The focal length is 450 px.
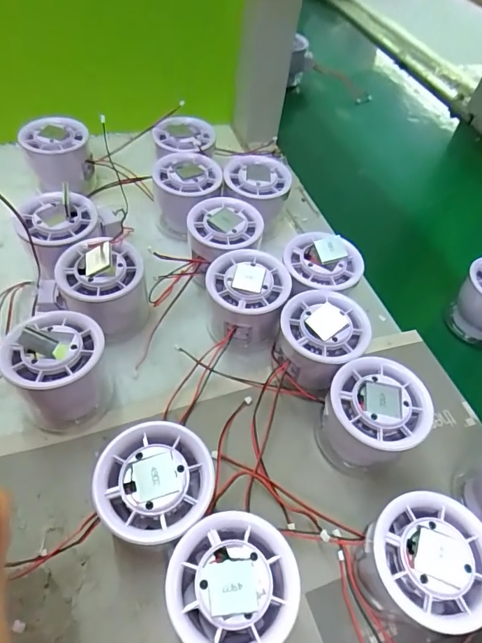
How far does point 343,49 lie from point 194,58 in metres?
1.01

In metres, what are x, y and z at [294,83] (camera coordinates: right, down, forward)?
(0.074, -0.329, 0.620)

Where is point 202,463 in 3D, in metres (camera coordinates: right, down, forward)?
(-0.019, 0.072, 0.226)

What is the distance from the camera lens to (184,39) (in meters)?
0.27

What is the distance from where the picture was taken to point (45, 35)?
257mm

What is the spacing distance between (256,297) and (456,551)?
17.8 cm

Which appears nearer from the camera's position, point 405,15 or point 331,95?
point 331,95

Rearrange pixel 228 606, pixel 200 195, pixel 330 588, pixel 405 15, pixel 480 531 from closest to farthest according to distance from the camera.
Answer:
1. pixel 228 606
2. pixel 480 531
3. pixel 330 588
4. pixel 200 195
5. pixel 405 15

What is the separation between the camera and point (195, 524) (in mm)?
208

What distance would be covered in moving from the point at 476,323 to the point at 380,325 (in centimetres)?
7.8

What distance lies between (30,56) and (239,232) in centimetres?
18.1

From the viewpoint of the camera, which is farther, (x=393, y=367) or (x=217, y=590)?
(x=393, y=367)

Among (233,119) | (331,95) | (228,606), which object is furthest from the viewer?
(331,95)

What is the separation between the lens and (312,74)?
61.3 cm

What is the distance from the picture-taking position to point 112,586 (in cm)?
23.5

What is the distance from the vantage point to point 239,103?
491 mm

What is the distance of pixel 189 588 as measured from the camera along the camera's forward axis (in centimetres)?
19.3

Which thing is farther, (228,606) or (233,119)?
(233,119)

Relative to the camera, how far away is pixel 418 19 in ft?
3.01

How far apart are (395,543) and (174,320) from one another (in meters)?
0.21

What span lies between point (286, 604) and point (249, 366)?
0.16m

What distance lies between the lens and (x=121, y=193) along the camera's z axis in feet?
1.39

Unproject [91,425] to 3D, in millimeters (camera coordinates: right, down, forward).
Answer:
(-96, 67, 288)
